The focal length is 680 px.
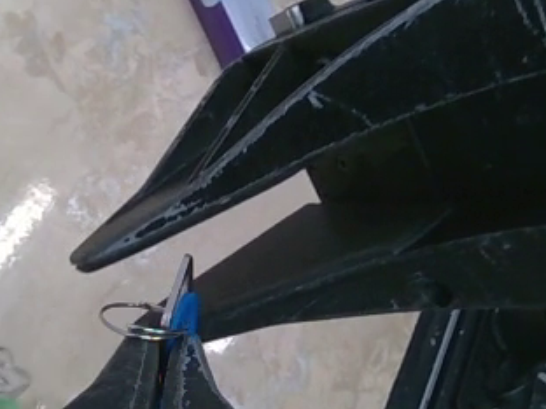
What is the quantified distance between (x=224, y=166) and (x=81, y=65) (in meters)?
0.41

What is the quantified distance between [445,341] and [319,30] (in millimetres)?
474

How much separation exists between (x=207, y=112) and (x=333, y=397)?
0.38 metres

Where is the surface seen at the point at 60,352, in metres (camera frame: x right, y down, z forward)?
(-0.141, 0.098, 0.439)

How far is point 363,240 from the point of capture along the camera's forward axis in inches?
6.71

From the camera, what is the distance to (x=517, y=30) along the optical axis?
12.8 cm

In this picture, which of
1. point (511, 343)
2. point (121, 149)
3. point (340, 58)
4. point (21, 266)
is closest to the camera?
point (340, 58)

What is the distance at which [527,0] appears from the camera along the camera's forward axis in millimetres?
125

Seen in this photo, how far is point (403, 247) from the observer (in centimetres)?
16.1

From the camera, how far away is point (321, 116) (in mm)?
151

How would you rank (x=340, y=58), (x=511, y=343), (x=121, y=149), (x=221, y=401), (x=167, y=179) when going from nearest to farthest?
(x=221, y=401) < (x=340, y=58) < (x=167, y=179) < (x=121, y=149) < (x=511, y=343)

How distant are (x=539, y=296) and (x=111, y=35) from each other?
0.46m

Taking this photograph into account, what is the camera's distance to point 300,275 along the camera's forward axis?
16.5cm

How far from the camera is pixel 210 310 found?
168mm

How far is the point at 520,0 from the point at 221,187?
0.234 feet

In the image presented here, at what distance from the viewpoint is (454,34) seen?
0.13 metres

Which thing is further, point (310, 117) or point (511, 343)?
point (511, 343)

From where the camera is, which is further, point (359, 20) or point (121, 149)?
point (121, 149)

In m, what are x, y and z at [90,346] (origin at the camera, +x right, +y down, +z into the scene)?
(-0.124, 0.097, 0.449)

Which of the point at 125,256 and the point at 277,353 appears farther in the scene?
the point at 277,353

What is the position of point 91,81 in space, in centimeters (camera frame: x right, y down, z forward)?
(-14.1, -9.6, 52.2)

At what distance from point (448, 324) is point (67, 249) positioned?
33.6 cm

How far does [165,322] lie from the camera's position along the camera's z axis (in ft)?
0.45
